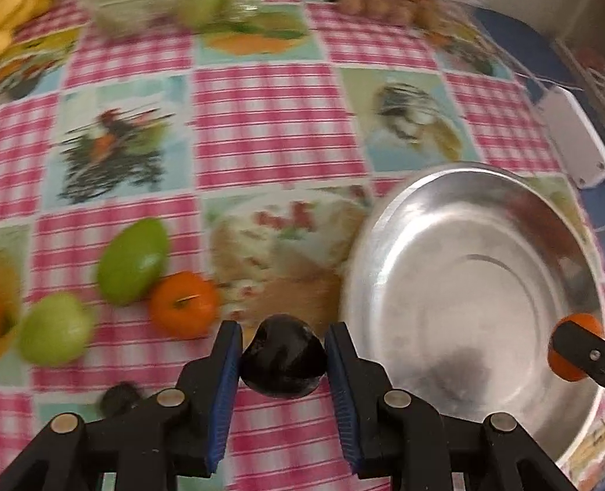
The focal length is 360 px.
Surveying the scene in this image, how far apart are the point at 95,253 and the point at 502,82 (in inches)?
17.28

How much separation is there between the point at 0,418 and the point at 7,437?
1.3 cm

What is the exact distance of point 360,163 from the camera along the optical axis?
0.849 ft

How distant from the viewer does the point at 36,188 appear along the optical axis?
20.9 centimetres

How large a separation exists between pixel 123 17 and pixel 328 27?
206mm

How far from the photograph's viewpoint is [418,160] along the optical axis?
270mm

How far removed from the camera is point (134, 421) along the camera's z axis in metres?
0.064

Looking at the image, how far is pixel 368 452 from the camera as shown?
0.064 meters

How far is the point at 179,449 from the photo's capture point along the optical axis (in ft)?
0.205

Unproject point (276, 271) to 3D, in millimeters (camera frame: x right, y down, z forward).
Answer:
(-16, 16, 218)

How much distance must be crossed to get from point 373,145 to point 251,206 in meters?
0.110

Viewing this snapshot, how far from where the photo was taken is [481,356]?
21.8 centimetres

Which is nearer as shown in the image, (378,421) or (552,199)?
(378,421)

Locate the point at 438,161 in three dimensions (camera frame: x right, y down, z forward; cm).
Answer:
(11.3, -6.9, 27.5)

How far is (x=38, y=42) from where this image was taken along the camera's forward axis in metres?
0.267

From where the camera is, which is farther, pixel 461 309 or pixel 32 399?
pixel 461 309

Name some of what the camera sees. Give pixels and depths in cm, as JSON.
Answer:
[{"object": "dark plum", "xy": [283, 363], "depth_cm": 10.4}, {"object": "checked cloth", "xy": [262, 107], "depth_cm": 26.4}]

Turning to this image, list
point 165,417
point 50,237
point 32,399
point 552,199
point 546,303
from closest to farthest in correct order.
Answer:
1. point 165,417
2. point 32,399
3. point 50,237
4. point 546,303
5. point 552,199
